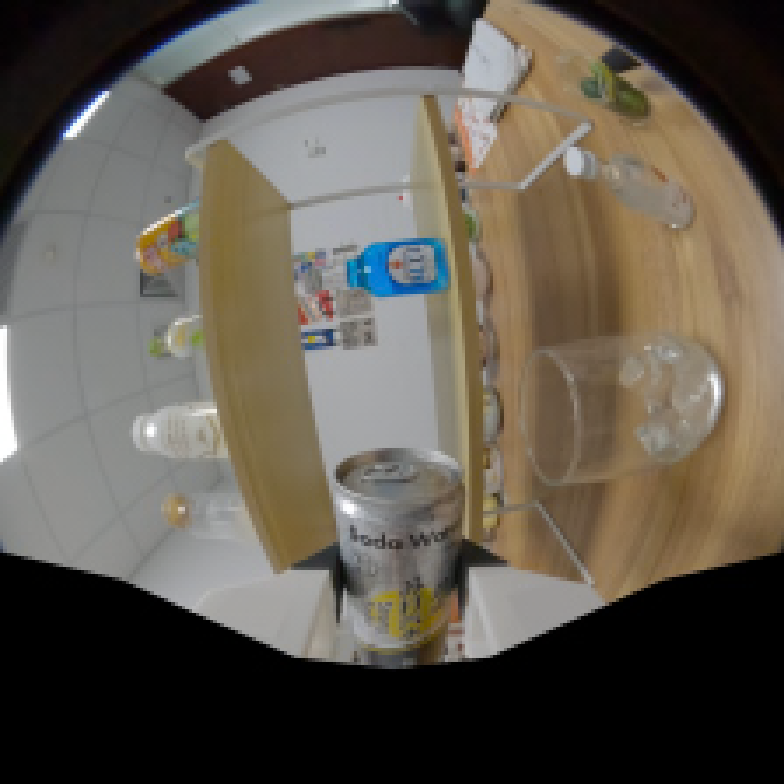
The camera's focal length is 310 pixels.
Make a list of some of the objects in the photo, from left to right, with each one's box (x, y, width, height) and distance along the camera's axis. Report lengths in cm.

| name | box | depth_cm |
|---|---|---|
| white bottle | [133, 402, 95, 56] | 21.3 |
| white bottle | [161, 494, 98, 52] | 23.7 |
| white bottle | [164, 315, 39, 45] | 19.9 |
| wooden shelf | [200, 98, 283, 472] | 22.5 |
| blue bottle | [346, 238, 102, 60] | 18.1 |
| clear glass with ice | [518, 332, 206, 154] | 9.3 |

